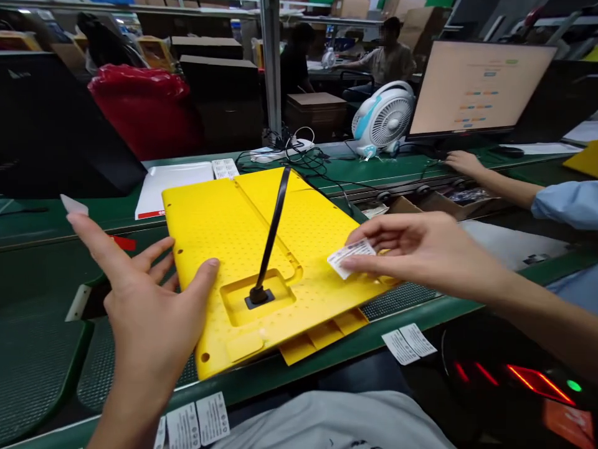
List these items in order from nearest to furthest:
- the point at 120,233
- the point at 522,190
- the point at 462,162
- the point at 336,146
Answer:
the point at 120,233, the point at 522,190, the point at 462,162, the point at 336,146

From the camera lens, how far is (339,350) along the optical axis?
0.943ft

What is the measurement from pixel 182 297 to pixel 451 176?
97.2 cm

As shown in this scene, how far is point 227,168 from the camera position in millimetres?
659

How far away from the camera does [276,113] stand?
71.4cm

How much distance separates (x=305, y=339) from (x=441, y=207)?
80.2 cm

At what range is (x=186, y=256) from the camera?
8.66 inches

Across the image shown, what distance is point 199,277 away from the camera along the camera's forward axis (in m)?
0.18

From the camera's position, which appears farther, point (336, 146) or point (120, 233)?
point (336, 146)

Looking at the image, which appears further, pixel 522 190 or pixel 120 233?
pixel 522 190

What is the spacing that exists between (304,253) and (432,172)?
77.1 centimetres

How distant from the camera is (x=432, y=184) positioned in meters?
0.77

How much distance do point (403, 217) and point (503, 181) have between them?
660 millimetres

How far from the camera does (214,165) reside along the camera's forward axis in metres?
0.67

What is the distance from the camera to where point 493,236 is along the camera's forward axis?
2.724 ft

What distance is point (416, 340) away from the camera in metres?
0.31

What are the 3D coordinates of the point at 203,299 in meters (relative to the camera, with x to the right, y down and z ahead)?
(-0.082, 0.086, 0.170)

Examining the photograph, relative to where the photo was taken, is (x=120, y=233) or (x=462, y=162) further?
(x=462, y=162)

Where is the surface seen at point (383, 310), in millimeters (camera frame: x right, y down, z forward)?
(148, 199, 357)

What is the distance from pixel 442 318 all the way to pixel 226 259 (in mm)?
370

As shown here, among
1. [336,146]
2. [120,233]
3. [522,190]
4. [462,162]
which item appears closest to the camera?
[120,233]

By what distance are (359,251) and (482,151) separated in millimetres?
1137

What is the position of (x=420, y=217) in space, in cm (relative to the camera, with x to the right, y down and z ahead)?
(9.7, -0.8, 16.4)
